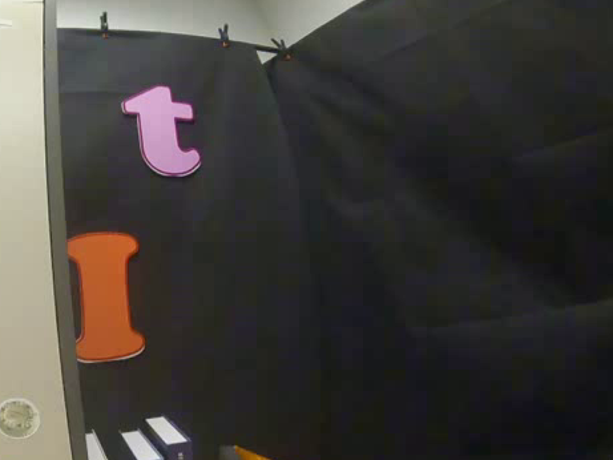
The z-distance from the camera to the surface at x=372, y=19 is 103 cm.
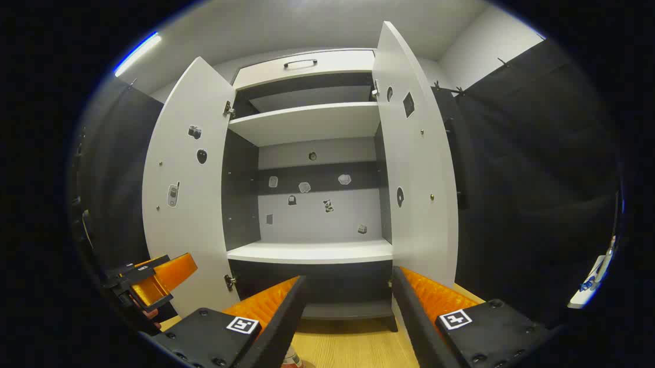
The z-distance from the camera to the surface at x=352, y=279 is 67 cm.
